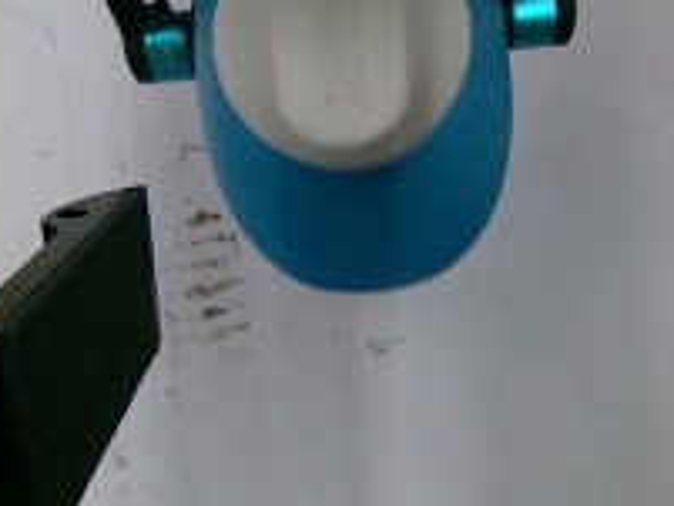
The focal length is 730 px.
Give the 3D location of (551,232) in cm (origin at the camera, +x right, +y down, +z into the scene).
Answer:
(10.0, -1.0, 33.4)

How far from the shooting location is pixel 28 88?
0.36m

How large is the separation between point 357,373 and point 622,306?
0.416 ft

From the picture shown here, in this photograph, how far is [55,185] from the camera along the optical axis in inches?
14.16

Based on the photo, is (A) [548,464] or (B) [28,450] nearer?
(B) [28,450]

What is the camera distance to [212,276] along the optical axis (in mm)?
352

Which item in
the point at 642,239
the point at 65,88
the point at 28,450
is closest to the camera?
the point at 28,450

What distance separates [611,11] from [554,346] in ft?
0.52

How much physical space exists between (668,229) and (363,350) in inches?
5.98

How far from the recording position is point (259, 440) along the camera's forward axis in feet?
1.16

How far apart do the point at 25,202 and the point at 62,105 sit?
0.167 feet

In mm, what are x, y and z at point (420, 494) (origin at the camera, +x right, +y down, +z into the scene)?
(40, 113, 347)

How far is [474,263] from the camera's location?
13.32 inches

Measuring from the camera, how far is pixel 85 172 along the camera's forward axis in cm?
35.8

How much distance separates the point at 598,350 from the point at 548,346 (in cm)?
2.3

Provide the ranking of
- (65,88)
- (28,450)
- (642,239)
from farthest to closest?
(65,88) > (642,239) > (28,450)

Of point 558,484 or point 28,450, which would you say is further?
point 558,484

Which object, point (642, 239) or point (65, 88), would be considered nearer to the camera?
point (642, 239)

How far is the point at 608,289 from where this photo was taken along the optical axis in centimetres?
33.3

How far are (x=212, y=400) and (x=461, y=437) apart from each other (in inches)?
4.68

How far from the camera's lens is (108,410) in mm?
93

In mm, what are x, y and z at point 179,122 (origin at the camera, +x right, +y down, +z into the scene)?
(-75, -63, 351)

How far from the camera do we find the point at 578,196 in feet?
1.09
